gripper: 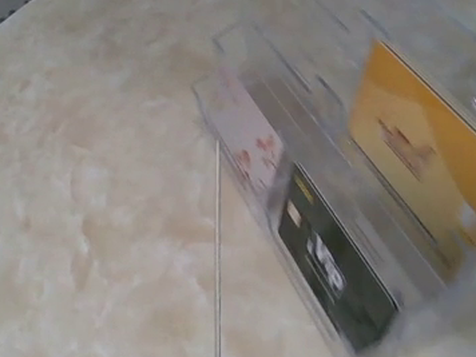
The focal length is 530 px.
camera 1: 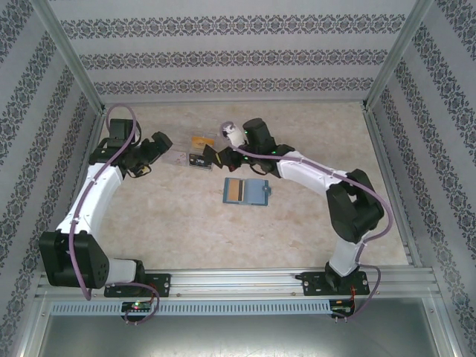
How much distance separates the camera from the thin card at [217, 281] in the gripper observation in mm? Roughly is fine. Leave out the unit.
282
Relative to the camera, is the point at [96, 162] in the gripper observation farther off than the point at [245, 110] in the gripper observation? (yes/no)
Yes.
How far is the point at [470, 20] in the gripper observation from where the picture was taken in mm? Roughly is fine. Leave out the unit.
340
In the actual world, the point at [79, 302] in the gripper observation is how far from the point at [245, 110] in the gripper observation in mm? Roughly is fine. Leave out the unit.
148
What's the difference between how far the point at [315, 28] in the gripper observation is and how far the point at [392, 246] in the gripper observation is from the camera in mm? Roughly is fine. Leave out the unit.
161
